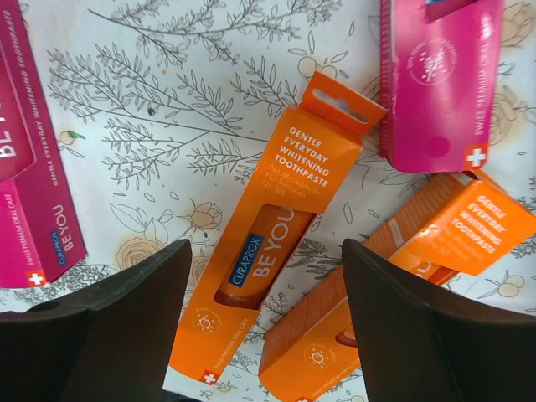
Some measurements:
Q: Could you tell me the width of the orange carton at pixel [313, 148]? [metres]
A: Around 0.035 metres
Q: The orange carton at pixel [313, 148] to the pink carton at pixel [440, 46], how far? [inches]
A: Around 2.3 inches
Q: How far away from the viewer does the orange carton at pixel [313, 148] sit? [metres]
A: Around 0.137 metres
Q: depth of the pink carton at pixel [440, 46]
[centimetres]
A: Around 11.8 centimetres
